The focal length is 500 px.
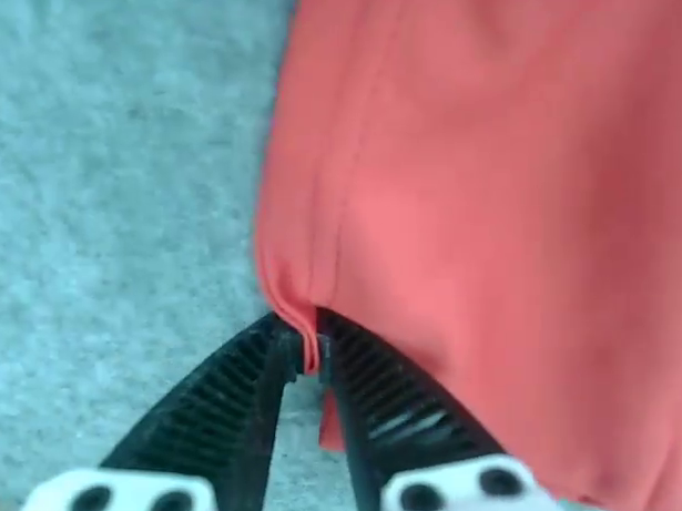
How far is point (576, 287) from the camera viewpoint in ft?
0.355

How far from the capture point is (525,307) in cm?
11.1

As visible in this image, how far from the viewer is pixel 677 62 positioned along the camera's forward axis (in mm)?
84

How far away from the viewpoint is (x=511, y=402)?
12.2 cm

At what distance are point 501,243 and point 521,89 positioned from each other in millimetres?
31

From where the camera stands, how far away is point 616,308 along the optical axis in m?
0.108

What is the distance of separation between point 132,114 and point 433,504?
8.6 cm

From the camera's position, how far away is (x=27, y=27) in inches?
3.55

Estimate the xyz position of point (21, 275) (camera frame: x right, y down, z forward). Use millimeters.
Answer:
(-74, 5, 118)

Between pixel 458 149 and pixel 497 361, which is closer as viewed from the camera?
pixel 458 149

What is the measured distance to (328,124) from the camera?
0.306ft

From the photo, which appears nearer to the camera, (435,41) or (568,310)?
(435,41)

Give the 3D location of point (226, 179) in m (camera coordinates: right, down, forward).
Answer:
(-0.023, -0.015, 0.102)

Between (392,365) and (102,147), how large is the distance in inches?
2.86

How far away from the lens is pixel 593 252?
104mm

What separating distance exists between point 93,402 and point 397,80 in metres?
0.115

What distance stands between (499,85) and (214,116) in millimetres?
53

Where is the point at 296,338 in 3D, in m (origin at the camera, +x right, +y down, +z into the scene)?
(-0.010, 0.019, 0.113)

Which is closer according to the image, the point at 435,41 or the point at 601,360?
the point at 435,41

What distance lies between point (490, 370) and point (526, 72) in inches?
2.61

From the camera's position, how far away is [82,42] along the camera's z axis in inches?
3.58
